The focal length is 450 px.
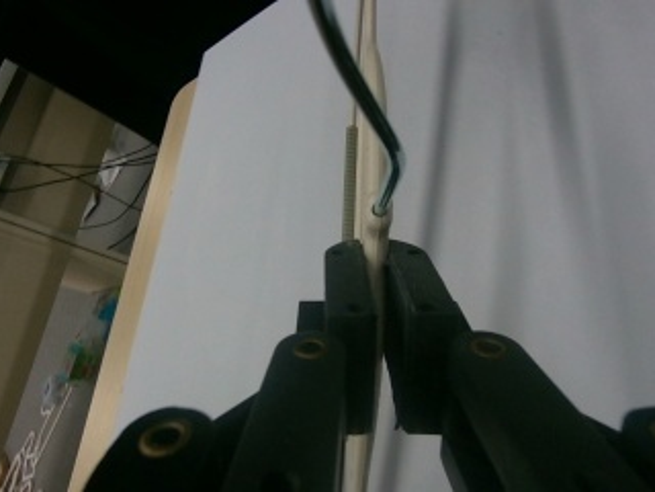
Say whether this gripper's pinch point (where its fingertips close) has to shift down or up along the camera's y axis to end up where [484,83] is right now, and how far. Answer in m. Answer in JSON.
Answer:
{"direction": "up", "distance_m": 0.104}

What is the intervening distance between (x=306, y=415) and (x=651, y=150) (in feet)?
0.680

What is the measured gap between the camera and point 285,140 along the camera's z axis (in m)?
0.366

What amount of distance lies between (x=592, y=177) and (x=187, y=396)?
30.0 centimetres

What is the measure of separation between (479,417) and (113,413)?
442mm

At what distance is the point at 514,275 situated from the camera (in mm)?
211

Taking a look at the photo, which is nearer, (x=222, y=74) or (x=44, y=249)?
(x=222, y=74)

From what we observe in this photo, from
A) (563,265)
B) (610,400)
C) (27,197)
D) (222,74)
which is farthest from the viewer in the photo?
(27,197)

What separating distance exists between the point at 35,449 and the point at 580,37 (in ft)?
7.238

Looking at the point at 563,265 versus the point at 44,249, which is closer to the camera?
the point at 563,265

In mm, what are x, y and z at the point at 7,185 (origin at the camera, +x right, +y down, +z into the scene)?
(-939, -177, 1311)

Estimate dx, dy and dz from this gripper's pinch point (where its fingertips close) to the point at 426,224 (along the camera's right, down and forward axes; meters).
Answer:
(0.045, -0.020, 0.139)

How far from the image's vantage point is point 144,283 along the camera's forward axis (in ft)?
1.526

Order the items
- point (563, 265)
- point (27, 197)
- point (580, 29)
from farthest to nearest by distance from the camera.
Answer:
point (27, 197) → point (580, 29) → point (563, 265)

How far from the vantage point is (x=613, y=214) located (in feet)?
0.632

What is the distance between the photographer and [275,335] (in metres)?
0.298

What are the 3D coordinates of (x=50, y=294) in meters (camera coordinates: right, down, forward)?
(-0.858, 0.149, 1.382)

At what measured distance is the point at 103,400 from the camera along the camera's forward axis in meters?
0.441

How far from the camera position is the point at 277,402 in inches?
2.40

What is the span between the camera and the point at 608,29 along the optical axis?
0.731ft

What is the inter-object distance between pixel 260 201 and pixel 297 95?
9.8 cm

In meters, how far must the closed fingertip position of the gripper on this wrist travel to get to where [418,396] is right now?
0.038

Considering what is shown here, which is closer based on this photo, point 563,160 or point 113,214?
point 563,160

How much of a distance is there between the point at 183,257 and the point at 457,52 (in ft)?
0.916

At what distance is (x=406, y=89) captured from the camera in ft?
0.979

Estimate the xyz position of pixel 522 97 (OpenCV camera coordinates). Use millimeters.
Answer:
(107, -82, 241)

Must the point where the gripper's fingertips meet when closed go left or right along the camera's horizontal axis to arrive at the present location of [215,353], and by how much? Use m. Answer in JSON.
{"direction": "left", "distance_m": 0.094}
